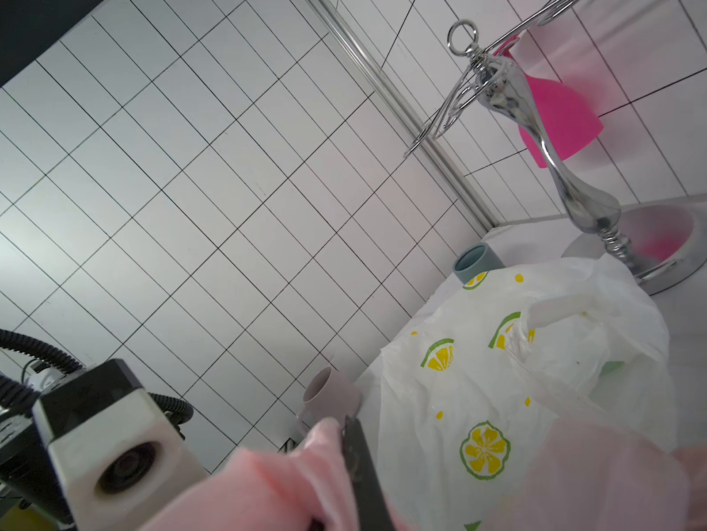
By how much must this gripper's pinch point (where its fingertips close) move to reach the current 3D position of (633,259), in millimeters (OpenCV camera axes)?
(347, -57, 282)

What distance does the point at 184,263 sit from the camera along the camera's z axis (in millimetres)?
652

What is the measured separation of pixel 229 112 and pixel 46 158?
374 millimetres

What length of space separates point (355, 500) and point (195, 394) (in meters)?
0.730

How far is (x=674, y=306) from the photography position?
0.317 metres

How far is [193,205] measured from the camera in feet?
2.161

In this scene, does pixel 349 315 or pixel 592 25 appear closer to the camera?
pixel 592 25

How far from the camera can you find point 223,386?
67.5 centimetres

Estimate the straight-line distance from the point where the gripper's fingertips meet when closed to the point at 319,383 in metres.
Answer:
0.596

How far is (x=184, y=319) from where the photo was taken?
65.1cm

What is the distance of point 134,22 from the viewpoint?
2.054 ft

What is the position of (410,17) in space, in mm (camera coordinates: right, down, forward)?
(106, -437, 564)

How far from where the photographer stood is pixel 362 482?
67mm

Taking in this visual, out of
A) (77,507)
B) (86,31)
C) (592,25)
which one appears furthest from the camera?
(86,31)

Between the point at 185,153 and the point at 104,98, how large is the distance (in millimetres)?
184

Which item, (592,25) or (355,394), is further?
(355,394)

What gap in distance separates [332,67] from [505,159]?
0.458 metres

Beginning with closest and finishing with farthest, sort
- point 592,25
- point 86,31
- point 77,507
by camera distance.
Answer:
point 77,507, point 592,25, point 86,31

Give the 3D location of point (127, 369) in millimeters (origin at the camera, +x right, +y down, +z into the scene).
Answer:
(-98, 42, 125)

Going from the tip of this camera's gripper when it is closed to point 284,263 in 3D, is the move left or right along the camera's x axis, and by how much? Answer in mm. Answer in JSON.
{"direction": "left", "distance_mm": 165}

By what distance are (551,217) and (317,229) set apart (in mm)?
517

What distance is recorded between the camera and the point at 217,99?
668mm

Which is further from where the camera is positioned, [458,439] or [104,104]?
[104,104]

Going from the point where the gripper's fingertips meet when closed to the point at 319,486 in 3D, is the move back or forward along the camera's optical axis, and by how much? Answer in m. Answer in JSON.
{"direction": "back", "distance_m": 0.022}

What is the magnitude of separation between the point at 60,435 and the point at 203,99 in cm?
73.5

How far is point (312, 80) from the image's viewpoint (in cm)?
72.2

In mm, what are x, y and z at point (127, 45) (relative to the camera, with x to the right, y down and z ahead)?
(-490, -444, 623)
